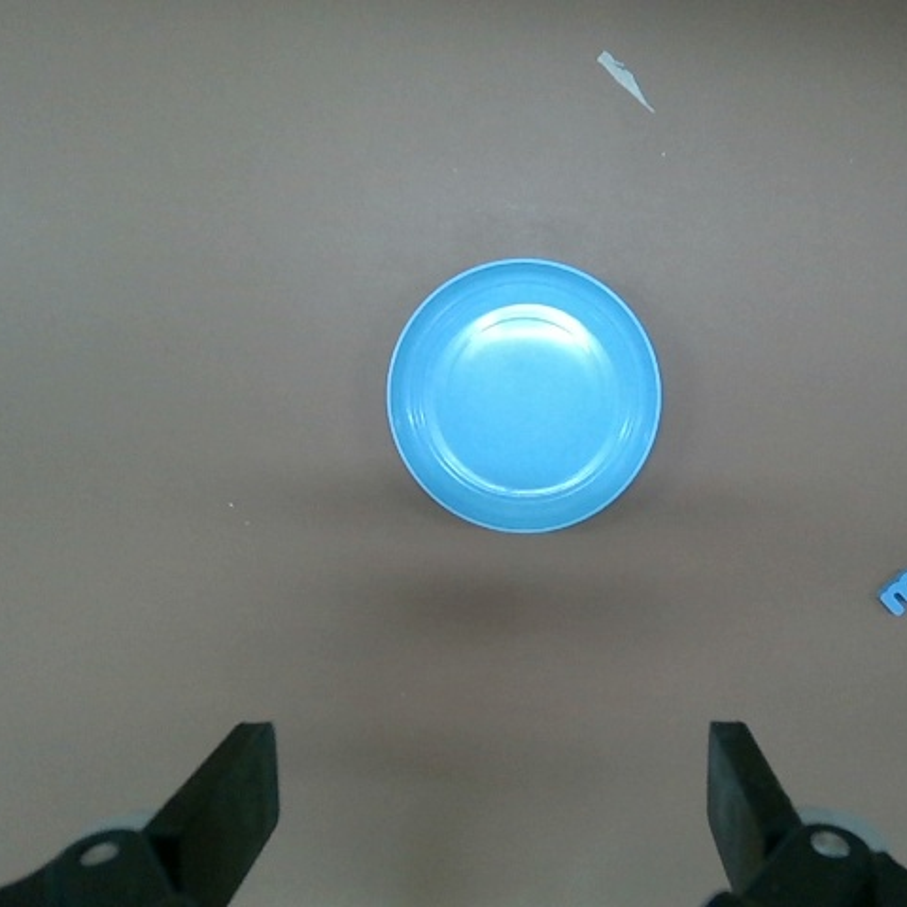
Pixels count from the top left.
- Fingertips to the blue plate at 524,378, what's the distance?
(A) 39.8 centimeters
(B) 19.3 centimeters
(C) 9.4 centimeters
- A
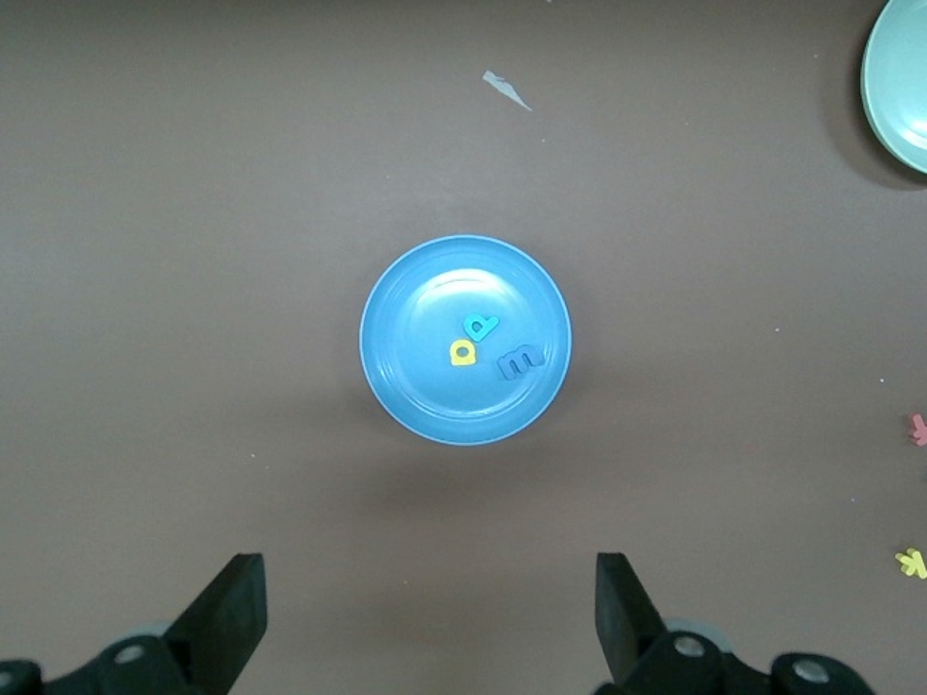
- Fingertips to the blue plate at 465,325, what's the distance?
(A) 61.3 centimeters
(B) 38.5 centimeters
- B
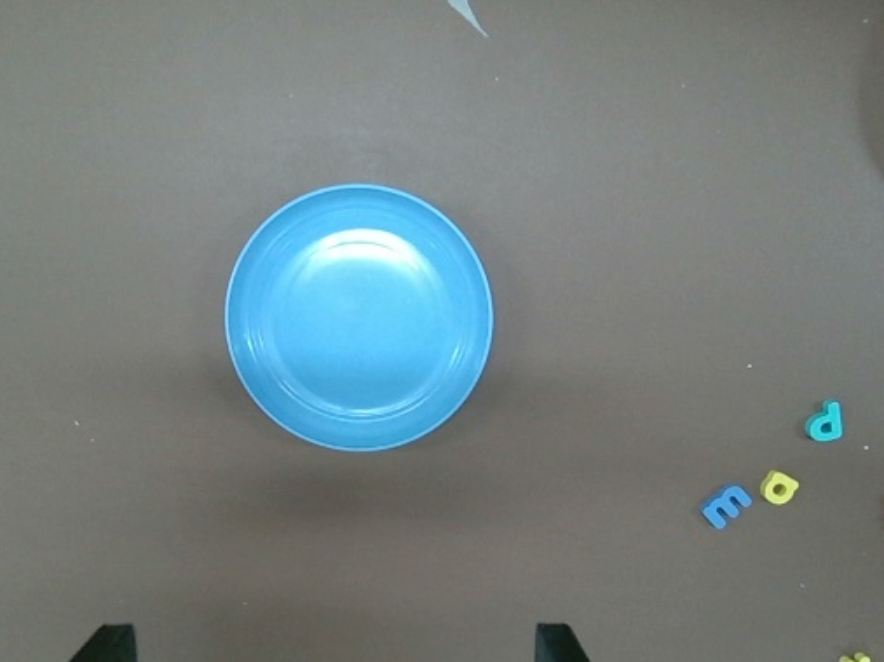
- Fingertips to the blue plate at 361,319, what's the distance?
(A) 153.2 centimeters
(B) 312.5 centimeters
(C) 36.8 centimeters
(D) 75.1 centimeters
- C
